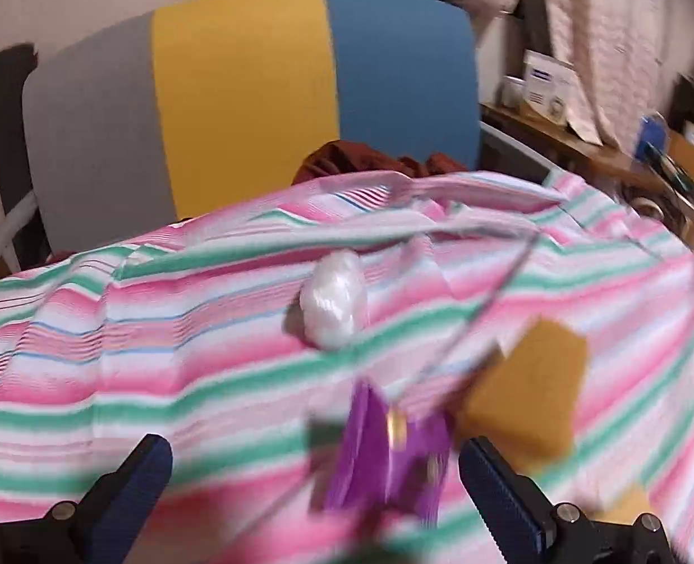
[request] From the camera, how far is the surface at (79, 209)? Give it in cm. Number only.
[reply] 62.6
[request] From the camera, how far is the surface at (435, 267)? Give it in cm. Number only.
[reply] 26.1
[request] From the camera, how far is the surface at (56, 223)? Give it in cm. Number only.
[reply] 61.8
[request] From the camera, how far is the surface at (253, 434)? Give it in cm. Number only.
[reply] 16.1
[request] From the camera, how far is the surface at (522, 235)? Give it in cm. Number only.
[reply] 34.6
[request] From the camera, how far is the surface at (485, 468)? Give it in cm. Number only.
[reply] 8.5
